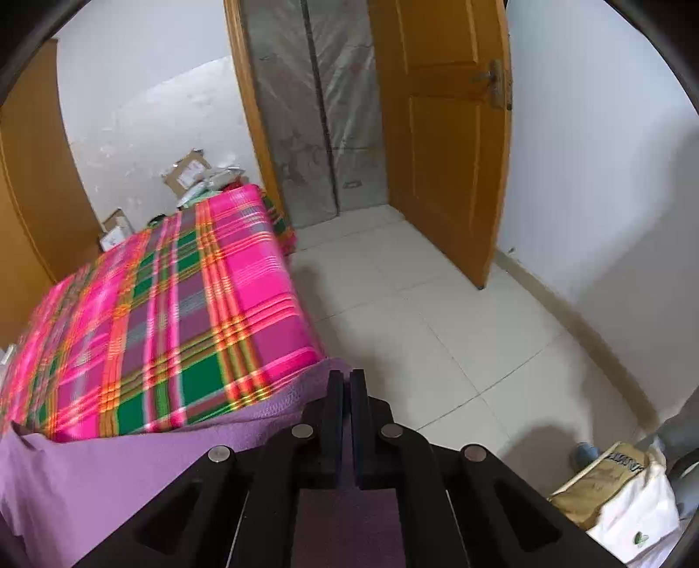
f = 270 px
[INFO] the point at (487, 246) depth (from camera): 39.5 inches
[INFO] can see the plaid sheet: 1
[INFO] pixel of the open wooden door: (446, 153)
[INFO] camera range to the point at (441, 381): 34.6 inches
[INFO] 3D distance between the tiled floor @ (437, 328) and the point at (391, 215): 39.8 inches
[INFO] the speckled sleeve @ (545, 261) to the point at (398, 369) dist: speckled sleeve not visible
